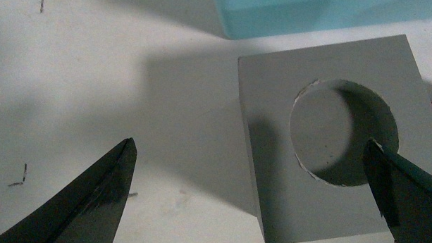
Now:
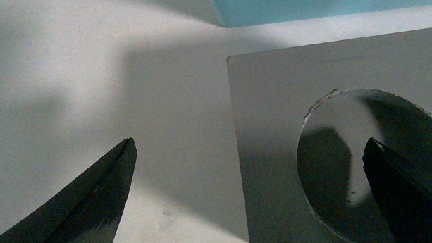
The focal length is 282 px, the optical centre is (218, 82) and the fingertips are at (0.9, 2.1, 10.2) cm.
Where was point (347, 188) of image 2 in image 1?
[326, 153]
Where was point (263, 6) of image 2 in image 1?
[262, 23]
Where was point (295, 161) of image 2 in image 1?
[289, 132]
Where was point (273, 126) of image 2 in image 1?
[272, 106]
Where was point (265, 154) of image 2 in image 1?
[267, 128]
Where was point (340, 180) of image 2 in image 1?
[321, 147]
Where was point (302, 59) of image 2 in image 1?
[292, 58]
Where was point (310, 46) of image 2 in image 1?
[298, 50]
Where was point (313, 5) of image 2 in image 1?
[301, 22]
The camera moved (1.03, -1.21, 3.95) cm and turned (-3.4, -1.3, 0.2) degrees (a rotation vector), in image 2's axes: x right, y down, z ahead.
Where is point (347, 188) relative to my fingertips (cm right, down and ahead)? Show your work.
Same point in image 1: (326, 153)
Lens distortion: small
Corrected for the turn = (326, 153) rotated by (3.4, 1.3, -0.2) degrees = (332, 136)
Shift in y = 136 - 188 = -52 px
Pixels from centre = 136 - 82 = 54 px
Depth = (focal length * move down - pixels from centre * move ahead) / shift = (282 * (-1.21) - 54 * 3.95) / (-52) = (-341.22 - 213.3) / (-52) = -554.52 / (-52) = 10.7 cm
Right of the camera = (x - centre x) * depth / focal length = (347 - 218) * 10.7 / 282 = 4.9 cm
Down from the camera = (y - centre y) * depth / focal length = (188 - 82) * 10.7 / 282 = 4.0 cm
Offset = (right, down, depth) - fingertips = (4.9, 4.0, 10.7) - (0.9, 2.1, 10.2) = (4.0, 1.9, 0.5) cm
Between the fingers? no
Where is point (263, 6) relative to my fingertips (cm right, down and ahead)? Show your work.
Same point in image 1: (262, 23)
Lens distortion: small
Corrected for the turn = (262, 23) rotated by (3.4, 1.3, -0.2) degrees = (269, 5)
Shift in x = 269 - 263 = 6 px, too small to triangulate
Depth by eye ≈ 16.4 cm
Right of the camera = (x - centre x) * depth / focal length = (263 - 218) * 16.4 / 282 = 2.6 cm
Down from the camera = (y - centre y) * depth / focal length = (6 - 82) * 16.4 / 282 = -4.4 cm
Offset = (right, down, depth) - fingertips = (2.6, -4.4, 16.4) - (0.9, 2.1, 10.2) = (1.7, -6.5, 6.2) cm
Between the fingers? no
